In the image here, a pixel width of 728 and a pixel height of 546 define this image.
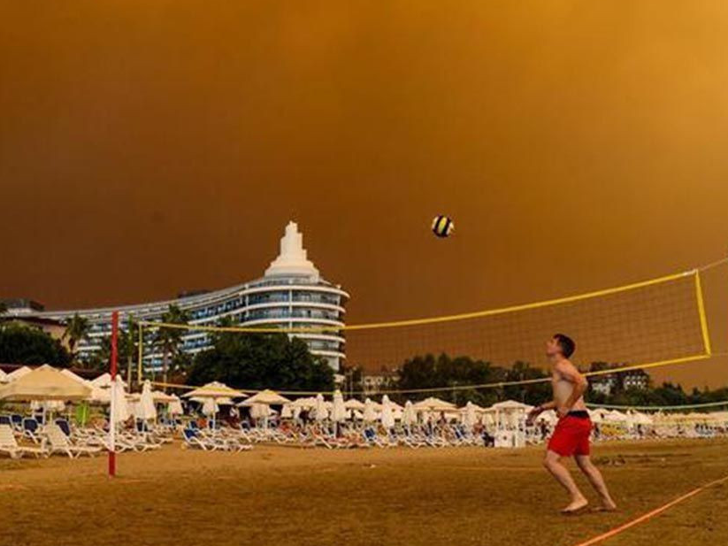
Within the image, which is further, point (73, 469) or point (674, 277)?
point (73, 469)

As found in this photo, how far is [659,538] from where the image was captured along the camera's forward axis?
19.7 ft

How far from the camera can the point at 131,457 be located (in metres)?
20.7

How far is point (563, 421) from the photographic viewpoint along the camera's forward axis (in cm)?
764

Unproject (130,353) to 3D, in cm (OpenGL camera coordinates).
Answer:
(-2216, -765, -7749)

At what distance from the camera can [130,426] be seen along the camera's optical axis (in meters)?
30.2

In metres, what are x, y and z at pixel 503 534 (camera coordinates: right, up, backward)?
(1.13, -2.11, -6.50)

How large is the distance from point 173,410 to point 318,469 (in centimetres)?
2368

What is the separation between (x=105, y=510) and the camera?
27.9 feet

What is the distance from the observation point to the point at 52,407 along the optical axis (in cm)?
4449

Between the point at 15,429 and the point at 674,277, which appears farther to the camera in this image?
the point at 15,429

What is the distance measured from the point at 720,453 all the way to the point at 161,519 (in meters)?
22.6

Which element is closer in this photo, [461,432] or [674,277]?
[674,277]

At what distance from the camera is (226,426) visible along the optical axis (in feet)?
115

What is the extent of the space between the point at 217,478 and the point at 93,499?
167 inches

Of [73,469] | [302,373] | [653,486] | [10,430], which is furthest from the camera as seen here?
[302,373]

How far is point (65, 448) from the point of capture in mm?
19726

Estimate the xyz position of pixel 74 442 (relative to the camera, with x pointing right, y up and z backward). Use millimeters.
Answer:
(-8088, -4756, -22949)

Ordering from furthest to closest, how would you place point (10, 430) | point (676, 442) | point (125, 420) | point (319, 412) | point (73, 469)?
point (676, 442) > point (319, 412) > point (125, 420) > point (10, 430) > point (73, 469)

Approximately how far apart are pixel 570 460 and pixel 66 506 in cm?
1306

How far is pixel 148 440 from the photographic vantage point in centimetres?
2709

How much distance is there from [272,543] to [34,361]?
7493 centimetres

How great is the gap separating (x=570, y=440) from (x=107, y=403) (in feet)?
86.3
